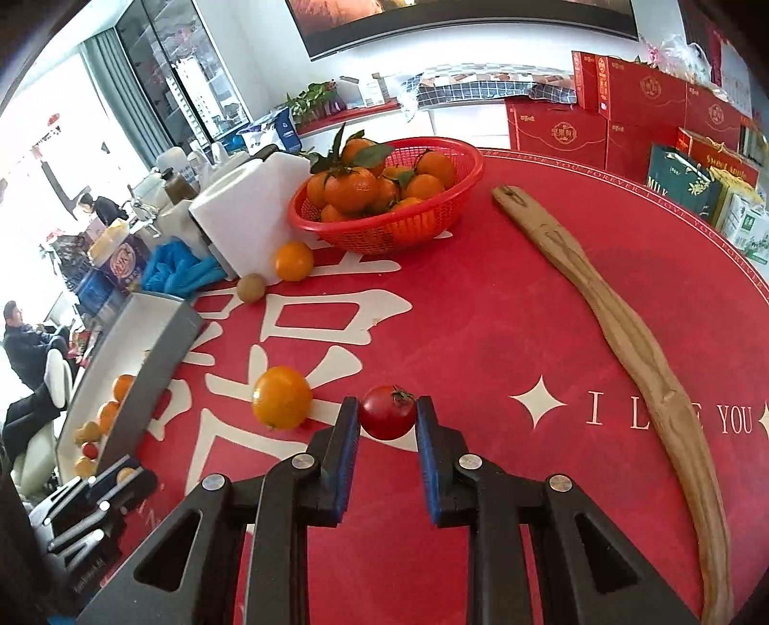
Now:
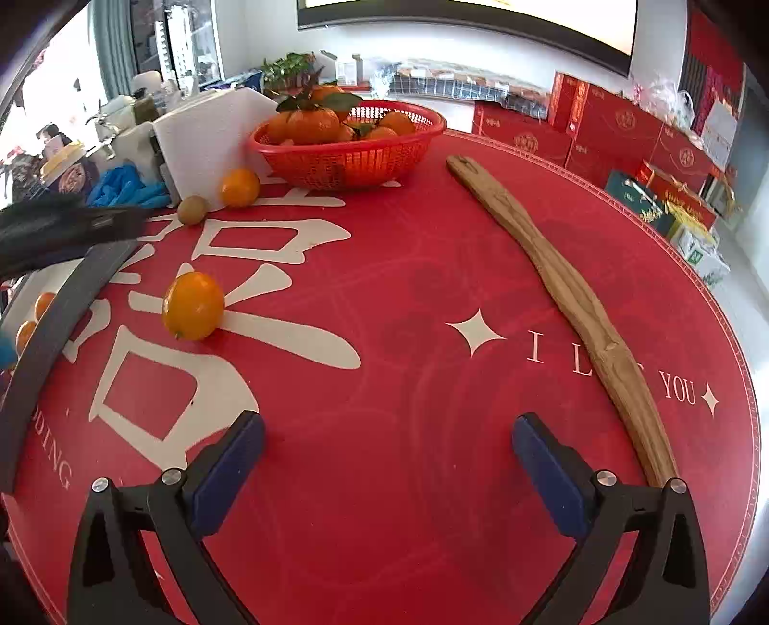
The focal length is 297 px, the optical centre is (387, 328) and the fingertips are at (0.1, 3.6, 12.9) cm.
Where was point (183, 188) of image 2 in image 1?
[236, 264]
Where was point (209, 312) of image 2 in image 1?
[297, 404]
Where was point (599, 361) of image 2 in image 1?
[656, 415]
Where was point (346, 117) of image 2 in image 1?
[383, 168]
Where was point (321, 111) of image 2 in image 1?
[355, 174]
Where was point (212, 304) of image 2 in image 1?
[299, 396]
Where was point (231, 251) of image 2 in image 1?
[298, 332]
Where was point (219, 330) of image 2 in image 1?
[308, 419]
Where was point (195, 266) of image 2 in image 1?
[266, 349]
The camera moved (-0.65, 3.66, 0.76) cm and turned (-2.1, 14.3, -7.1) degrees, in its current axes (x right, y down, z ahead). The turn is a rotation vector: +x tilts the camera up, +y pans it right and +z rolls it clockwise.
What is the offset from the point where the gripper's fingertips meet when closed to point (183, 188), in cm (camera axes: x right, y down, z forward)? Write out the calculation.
In image 1: (236, 264)
Lens distortion: too large to triangulate
Depth ≈ 18.9 cm
Right of the camera ≈ -17.4 cm
Down from the camera ≈ -11.9 cm
From the fingertips = (right, down, depth) - fingertips = (-17.4, -11.9, 18.9) - (0.1, 3.6, 12.9) = (-17.5, -15.5, 6.0) cm
Would closing now pinch that exact spot? no
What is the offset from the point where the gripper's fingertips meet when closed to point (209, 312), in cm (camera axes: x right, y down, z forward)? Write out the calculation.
In image 1: (297, 404)
Lens distortion: too large to triangulate
Depth ≈ 12.0 cm
Right of the camera ≈ -8.3 cm
Down from the camera ≈ -0.7 cm
From the fingertips = (right, down, depth) - fingertips = (-8.3, -0.7, 12.0) - (0.1, 3.6, 12.9) = (-8.4, -4.3, -0.9) cm
Would closing now pinch that exact spot? no
